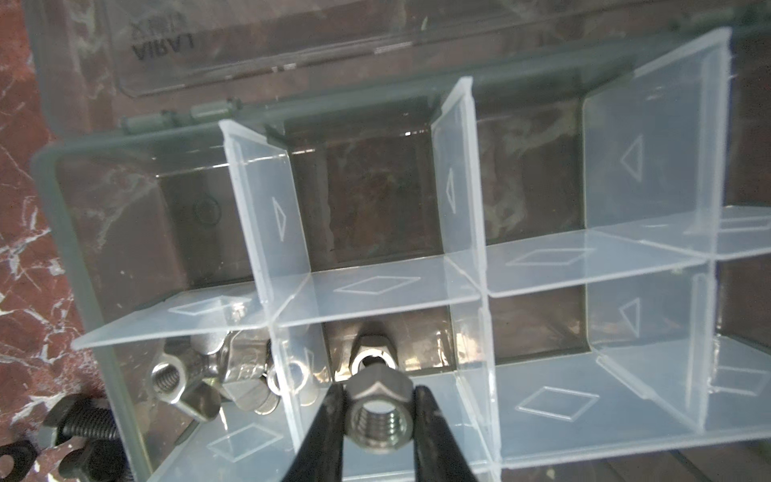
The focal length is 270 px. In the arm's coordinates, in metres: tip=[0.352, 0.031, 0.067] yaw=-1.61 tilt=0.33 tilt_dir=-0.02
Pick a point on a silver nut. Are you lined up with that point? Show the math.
Silver nut: at (378, 421)
Spot straight below the gripper: (378, 396)
Error right in the picture ≈ 0.000 m
Error up in the picture ≈ -0.002 m
Picture right, in the arm's axes = (cos(yaw), sin(yaw)) = (cos(-1.61), sin(-1.61)) = (-0.039, -0.999)
Picture up, in the arm's axes = (-sin(yaw), cos(yaw)) = (0.999, -0.039)
Move = error right × picture right + error up × picture up = 0.000 × (-0.039, -0.999) + (-0.002) × (0.999, -0.039) = (-0.002, 0.000) m
Goal = tip + move = (0.352, 0.031) + (-0.002, 0.000) = (0.350, 0.031) m
Length of the move = √((-0.002)² + 0.000²) = 0.002 m
Lined up (within 0.02 m)? 0.002 < 0.02, so yes
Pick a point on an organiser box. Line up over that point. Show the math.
Organiser box: at (62, 217)
Spot straight below the gripper: (378, 396)
Error right in the picture ≈ -0.116 m
Error up in the picture ≈ 0.057 m
Picture right, in the arm's axes = (cos(yaw), sin(yaw)) = (cos(-1.61), sin(-1.61)) = (-0.039, -0.999)
Picture up, in the arm's axes = (-sin(yaw), cos(yaw)) = (0.999, -0.039)
Move = error right × picture right + error up × picture up = -0.116 × (-0.039, -0.999) + 0.057 × (0.999, -0.039) = (0.061, 0.114) m
Goal = tip + move = (0.352, 0.031) + (0.061, 0.114) = (0.413, 0.145) m
Length of the move = √(0.061² + 0.114²) = 0.129 m
Lined up to begin with (within 0.02 m)? 0.129 ≥ 0.02, so no
